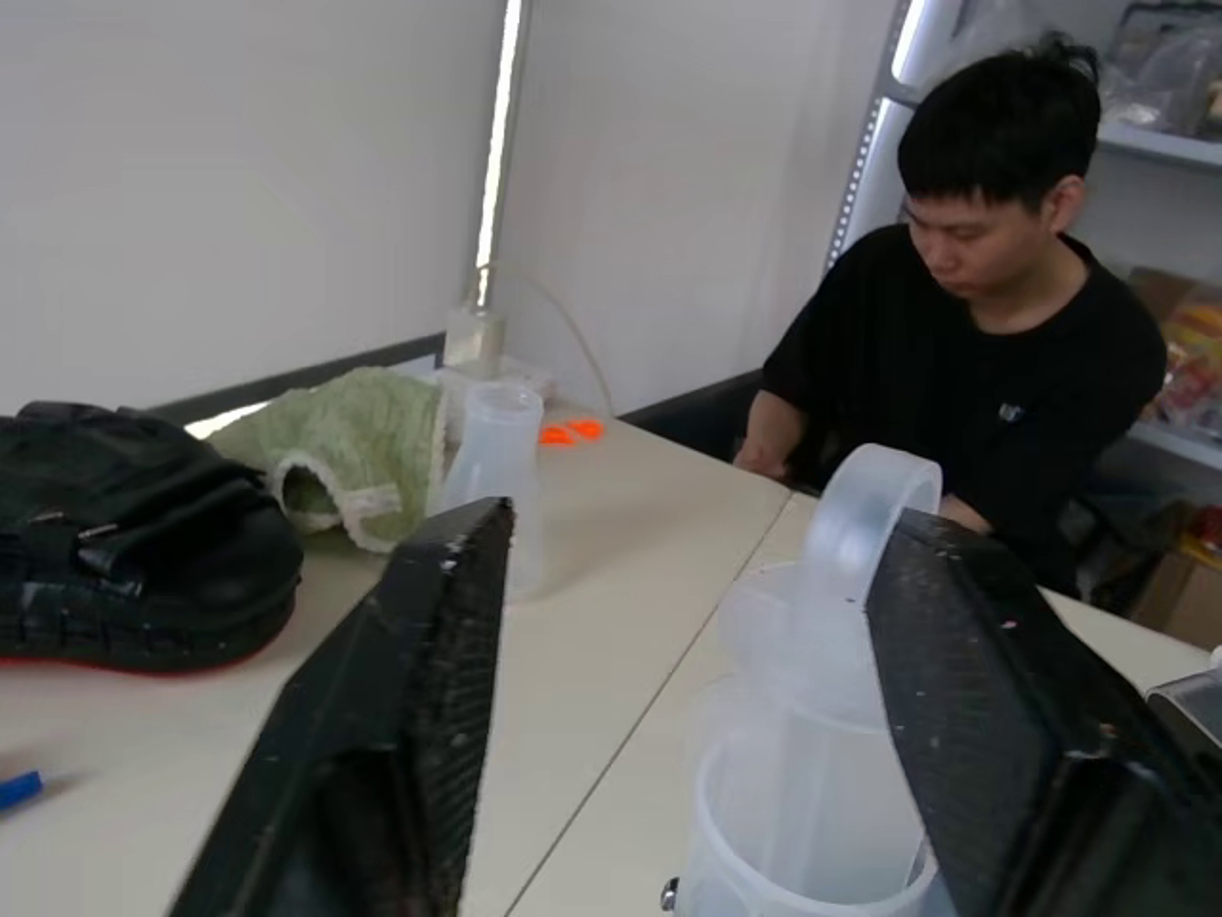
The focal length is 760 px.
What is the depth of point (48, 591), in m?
0.34
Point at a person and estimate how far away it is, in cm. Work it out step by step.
Pixel: (991, 325)
Edges: (866, 235), (1164, 369)
Size in pixels = sqrt((1164 - 866)**2 + (369 - 235)**2) = 327 px
Real size ~ 38.8 cm
Depth = focal length * real size / size in pixels = 760 * 38.8 / 327 = 90.2 cm
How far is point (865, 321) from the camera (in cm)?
99.9
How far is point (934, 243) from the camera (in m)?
0.84
